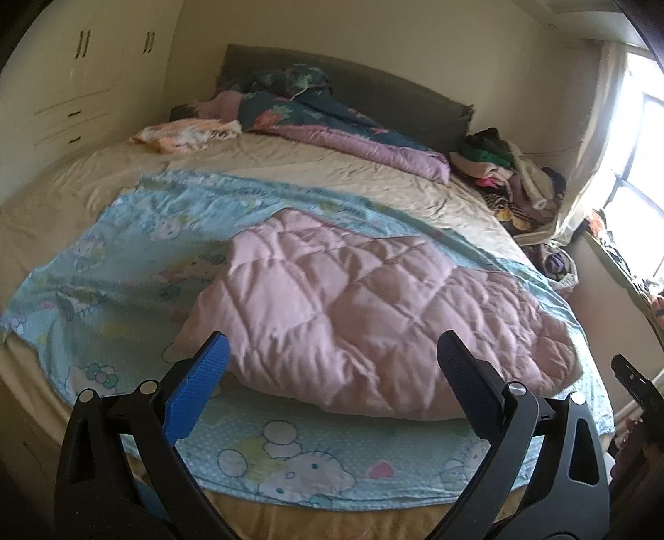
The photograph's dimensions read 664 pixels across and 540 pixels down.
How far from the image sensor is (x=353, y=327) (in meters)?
0.226

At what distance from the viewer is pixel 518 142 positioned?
6.142 feet

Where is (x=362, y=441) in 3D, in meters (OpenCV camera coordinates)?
(0.032, 0.186, 0.221)

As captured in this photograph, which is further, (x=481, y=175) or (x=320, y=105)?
(x=481, y=175)

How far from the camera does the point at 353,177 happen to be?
926 millimetres

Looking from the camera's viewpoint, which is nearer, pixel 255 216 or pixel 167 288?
pixel 167 288

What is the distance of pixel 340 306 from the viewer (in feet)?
0.805

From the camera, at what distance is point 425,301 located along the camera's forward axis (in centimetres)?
26.3

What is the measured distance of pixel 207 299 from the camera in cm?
19.0

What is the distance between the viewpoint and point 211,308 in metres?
0.184

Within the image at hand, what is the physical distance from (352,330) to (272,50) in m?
2.259

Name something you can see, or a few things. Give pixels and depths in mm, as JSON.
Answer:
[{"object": "pink quilted garment", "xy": [365, 316], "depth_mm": 234}, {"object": "blue cartoon sheet", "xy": [291, 457], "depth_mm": 193}]

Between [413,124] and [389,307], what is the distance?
2.023m

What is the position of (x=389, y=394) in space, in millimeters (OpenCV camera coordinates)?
(49, 110, 195)

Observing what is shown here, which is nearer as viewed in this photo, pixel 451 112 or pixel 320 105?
pixel 320 105

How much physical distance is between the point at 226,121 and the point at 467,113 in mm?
1901

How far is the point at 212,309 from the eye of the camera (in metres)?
0.184

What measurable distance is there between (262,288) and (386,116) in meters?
2.017
